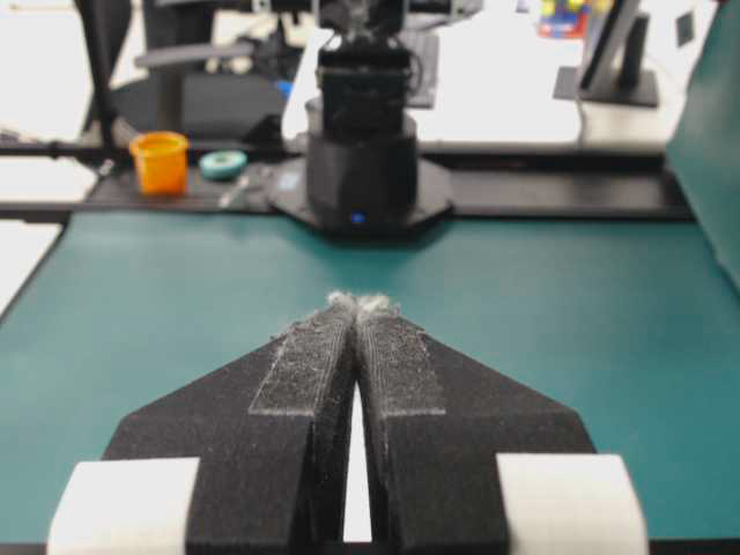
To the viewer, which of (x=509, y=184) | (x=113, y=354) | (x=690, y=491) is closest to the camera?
(x=690, y=491)

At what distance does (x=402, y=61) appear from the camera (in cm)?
72.7

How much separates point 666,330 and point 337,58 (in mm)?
396

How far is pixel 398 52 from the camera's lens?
72.1cm

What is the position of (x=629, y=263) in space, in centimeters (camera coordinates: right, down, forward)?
(27.1, -2.6, 77.2)

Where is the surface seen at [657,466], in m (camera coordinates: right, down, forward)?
(0.203, 0.124, 0.523)

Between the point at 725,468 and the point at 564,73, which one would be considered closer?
the point at 725,468

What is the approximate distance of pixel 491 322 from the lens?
2.224 ft

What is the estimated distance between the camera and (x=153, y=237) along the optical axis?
0.821 metres

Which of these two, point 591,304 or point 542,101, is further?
point 542,101

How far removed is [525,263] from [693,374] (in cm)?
21.2

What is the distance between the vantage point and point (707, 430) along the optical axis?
0.555 meters

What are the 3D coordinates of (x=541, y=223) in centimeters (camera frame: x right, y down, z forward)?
(20.0, -7.3, 85.2)

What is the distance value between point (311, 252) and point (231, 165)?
228 millimetres

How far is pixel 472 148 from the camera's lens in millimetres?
1021

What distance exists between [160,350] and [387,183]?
0.310 meters

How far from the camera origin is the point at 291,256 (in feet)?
2.578

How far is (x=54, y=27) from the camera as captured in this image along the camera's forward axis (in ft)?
9.602

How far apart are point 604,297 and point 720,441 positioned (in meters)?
0.199

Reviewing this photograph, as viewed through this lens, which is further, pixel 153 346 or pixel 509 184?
pixel 509 184

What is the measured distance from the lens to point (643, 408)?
1.888ft

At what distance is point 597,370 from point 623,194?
368 mm

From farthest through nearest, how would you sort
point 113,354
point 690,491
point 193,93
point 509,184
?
1. point 193,93
2. point 509,184
3. point 113,354
4. point 690,491
